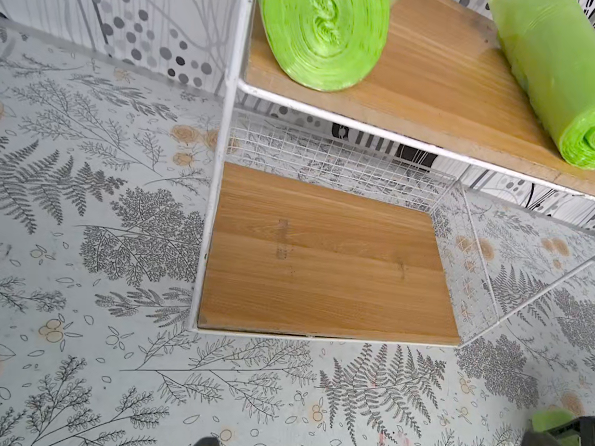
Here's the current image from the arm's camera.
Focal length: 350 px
closer to camera: the spot at [502, 133] or the spot at [90, 179]?
Answer:
spot at [502, 133]
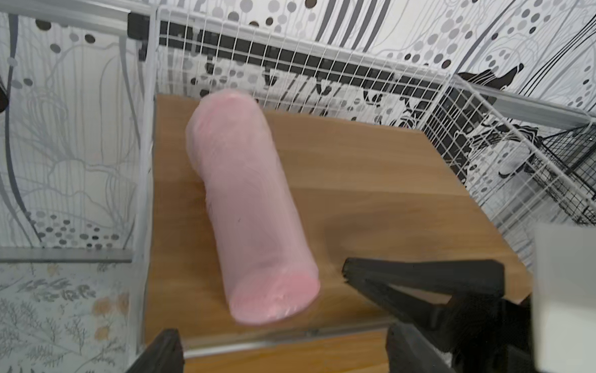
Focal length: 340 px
closer to camera: the spot at [442, 236] or the spot at [212, 160]?
Answer:
spot at [212, 160]
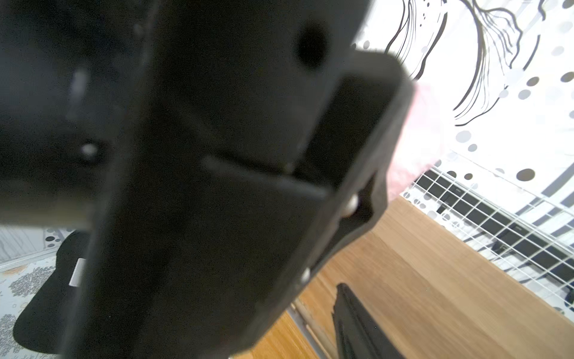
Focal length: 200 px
closer to camera: the spot at [452, 246] or the spot at [479, 249]?
Answer:
spot at [452, 246]
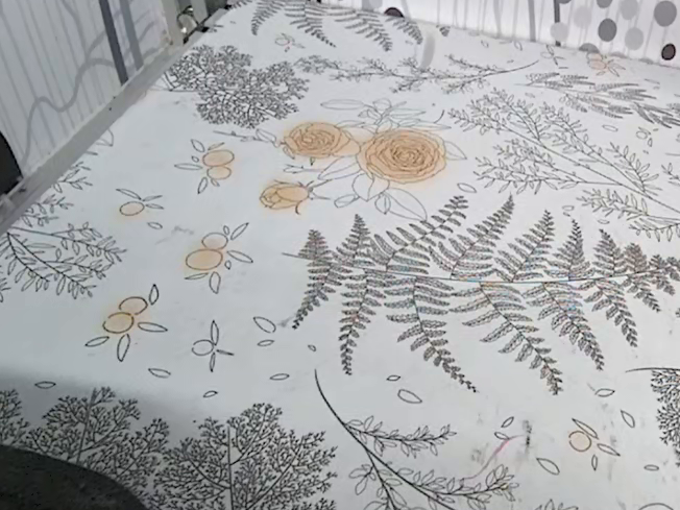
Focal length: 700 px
closer to camera: the spot at [401, 98] or the spot at [252, 487]?
Answer:
spot at [252, 487]
